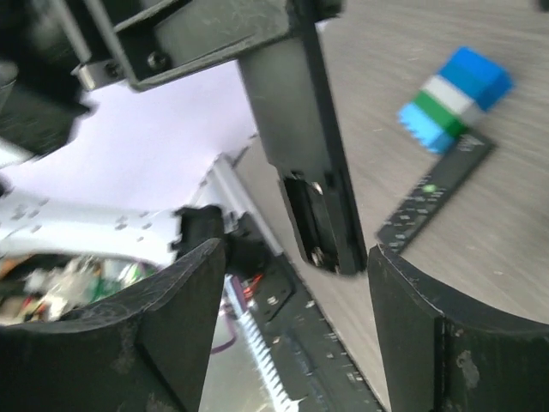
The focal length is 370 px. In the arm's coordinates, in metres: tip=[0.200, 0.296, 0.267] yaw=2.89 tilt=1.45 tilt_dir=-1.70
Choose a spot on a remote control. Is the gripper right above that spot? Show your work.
Remote control: at (436, 188)
Going straight down, the gripper lands at: (339, 266)
Gap right in the picture ≈ -0.033 m (measured in the arm's xy plane; from this camera angle, the point appears right of the landing spot)
Gap up in the picture ≈ 0.149 m
Picture right, in the arm's axes = (cos(yaw), sin(yaw)) = (cos(2.89), sin(2.89)) = (-0.969, 0.249)
Picture up, in the arm's axes = (-sin(yaw), cos(yaw)) = (-0.249, -0.969)
Move = gap right * picture right + gap up * picture up = -0.033 * (-0.969, 0.249) + 0.149 * (-0.249, -0.969) = (-0.005, -0.153) m
Target = tip + move = (0.200, 0.296) + (-0.005, -0.153) = (0.195, 0.143) m
Distance to move = sqrt((-0.005)^2 + (-0.153)^2) = 0.153 m
Lined up (within 0.02 m)? 0.153 >= 0.02, so no
